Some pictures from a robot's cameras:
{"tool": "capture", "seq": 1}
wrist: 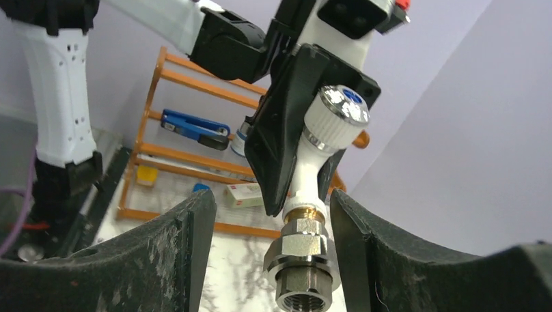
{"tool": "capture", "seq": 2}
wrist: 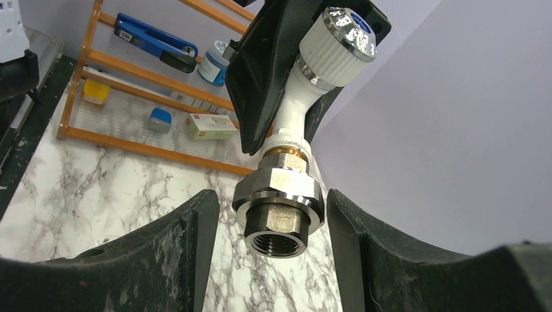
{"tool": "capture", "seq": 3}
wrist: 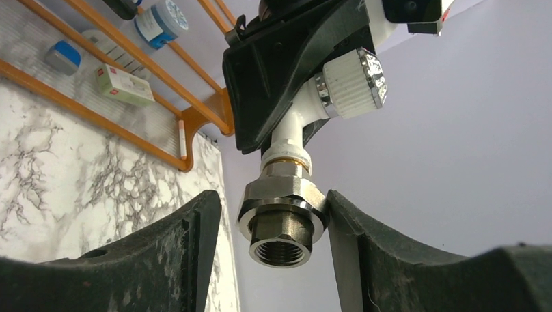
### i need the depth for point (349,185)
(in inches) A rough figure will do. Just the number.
30

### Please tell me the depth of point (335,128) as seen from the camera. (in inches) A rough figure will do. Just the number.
33

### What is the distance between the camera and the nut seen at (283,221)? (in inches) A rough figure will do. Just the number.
5

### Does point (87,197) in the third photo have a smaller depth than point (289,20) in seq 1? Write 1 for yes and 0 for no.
0

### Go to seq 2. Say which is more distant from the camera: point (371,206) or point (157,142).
point (371,206)

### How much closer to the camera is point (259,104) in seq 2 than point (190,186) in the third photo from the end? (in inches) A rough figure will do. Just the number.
22

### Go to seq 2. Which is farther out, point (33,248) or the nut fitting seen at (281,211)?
point (33,248)

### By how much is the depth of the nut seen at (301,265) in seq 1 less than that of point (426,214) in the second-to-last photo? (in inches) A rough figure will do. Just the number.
21

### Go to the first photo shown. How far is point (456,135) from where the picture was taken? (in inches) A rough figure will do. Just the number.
29

